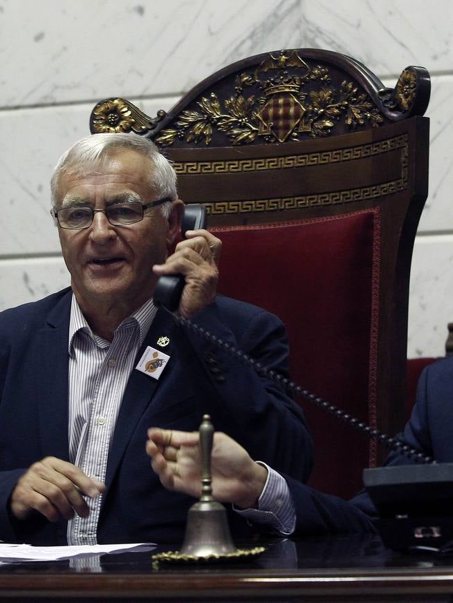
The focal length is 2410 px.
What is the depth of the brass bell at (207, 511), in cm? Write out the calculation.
Endpoints: (210, 418), (190, 557)
Real span ≈ 18.1 cm
Span in pixels = sqrt((210 - 190)^2 + (557 - 418)^2) = 140 px
Depth = focal length * real span / span in pixels = 2410 * 18.1 / 140 = 311.6 cm
